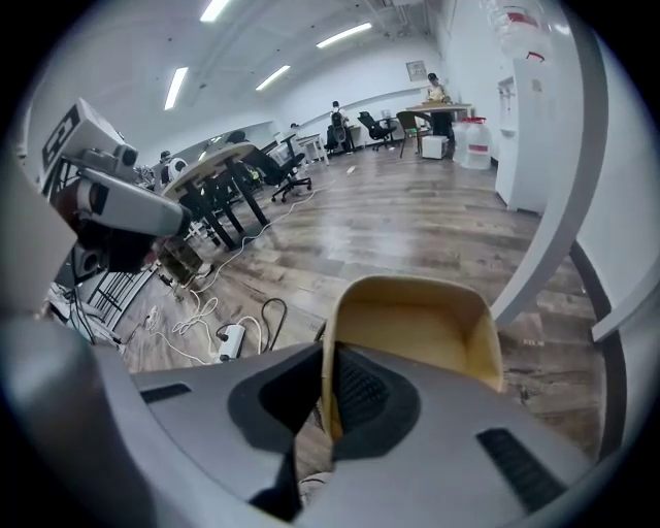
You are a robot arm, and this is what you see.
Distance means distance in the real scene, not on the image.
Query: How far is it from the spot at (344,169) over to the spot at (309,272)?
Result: 2.16m
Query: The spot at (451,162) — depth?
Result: 1.34m
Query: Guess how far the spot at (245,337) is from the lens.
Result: 0.58m
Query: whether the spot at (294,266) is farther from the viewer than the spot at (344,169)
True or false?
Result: False
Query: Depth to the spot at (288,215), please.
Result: 1.44m
